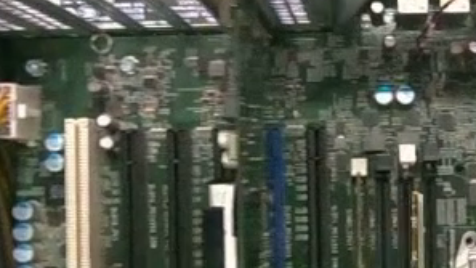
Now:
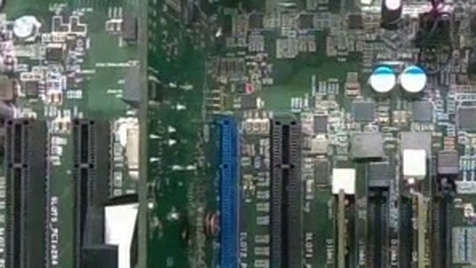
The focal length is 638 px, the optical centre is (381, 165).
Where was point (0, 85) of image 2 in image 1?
[112, 106]
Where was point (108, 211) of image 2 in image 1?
[212, 189]
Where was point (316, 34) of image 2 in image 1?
[335, 64]
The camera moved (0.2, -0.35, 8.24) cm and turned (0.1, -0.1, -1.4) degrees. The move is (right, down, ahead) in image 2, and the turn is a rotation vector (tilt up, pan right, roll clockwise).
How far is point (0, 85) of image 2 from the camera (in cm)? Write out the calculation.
In image 1: (112, 106)
Lens distortion: too large to triangulate
Estimated depth: about 19.9 cm
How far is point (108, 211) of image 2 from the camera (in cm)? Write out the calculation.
In image 1: (212, 189)
Lens distortion: small
Corrected for the turn = (212, 189) rotated by (-0.1, 0.1, 1.4) degrees = (213, 186)
Shift in x = 213 - 108 = 105 px
Pixels from centre = 213 - 381 = -168 px
Depth = (focal length * move right - pixels from centre * move ahead) / shift = (638 * 0.2 - (-168) * 8.24) / 105 = (127.6 - (-1384.32)) / 105 = 1511.92 / 105 = 14.4 cm
